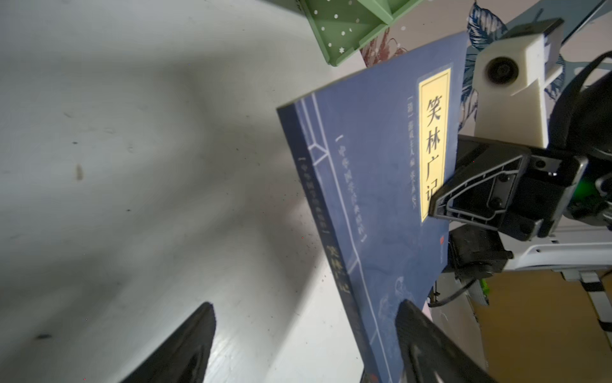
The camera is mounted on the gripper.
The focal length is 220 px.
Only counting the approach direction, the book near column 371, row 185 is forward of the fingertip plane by 0.03 metres.
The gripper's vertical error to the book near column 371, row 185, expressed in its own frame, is 0.04 metres up.
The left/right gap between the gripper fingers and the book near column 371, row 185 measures 0.03 metres right.
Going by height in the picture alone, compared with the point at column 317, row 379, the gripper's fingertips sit higher.
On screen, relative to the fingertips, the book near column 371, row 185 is higher.
